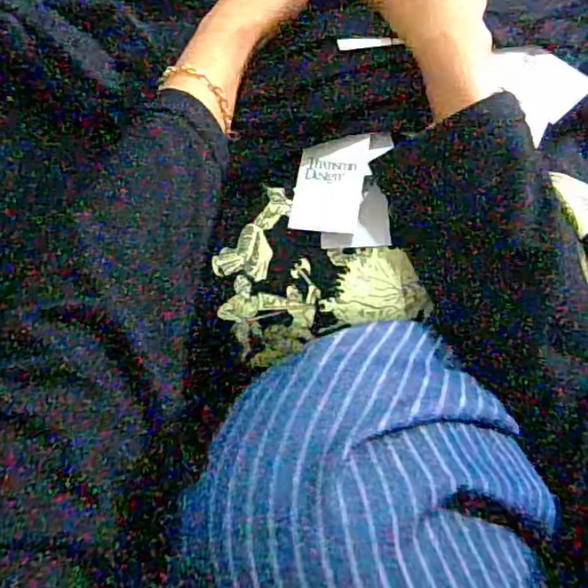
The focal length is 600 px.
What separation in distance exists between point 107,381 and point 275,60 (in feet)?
0.73

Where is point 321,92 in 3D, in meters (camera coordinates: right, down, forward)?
(0.019, -0.137, 0.388)

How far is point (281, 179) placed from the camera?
15.55 inches

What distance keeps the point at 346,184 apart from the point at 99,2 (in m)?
0.22

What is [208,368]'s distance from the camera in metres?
0.37

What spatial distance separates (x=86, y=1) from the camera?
0.40 meters

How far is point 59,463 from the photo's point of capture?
319mm

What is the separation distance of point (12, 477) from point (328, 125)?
26.0cm

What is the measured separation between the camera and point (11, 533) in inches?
11.53

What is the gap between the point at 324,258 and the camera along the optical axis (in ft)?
1.28

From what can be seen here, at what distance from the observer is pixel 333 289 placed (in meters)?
0.39

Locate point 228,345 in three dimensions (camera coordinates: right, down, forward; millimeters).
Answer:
(-39, 27, 387)

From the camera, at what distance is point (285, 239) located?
1.289 feet

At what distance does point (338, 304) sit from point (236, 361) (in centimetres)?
7.1

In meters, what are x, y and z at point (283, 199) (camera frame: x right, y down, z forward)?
(-0.006, -0.065, 0.394)

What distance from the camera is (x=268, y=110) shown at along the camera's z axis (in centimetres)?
39.1
